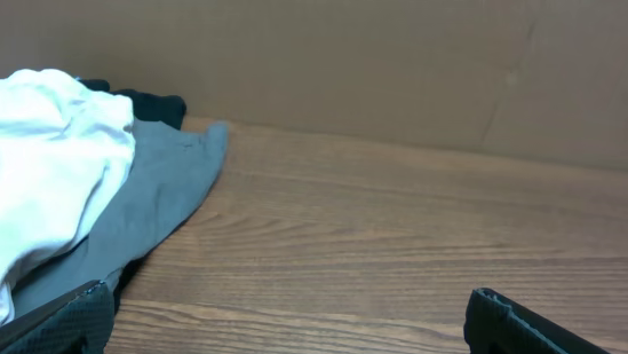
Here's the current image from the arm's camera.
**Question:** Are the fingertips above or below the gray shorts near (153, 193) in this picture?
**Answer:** below

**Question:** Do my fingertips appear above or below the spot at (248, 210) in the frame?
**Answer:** below

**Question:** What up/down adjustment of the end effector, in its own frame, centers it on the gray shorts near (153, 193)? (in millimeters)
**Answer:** down by 103 millimeters

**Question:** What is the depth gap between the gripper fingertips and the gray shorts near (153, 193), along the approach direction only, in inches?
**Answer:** approx. 9.4 inches

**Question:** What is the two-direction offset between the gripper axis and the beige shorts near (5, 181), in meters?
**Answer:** left by 0.236 meters and down by 0.069 meters

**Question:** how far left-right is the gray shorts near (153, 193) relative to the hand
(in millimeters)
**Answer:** left by 133 millimeters

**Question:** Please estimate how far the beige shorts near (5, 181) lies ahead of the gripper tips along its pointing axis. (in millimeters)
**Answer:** approx. 196 millimeters

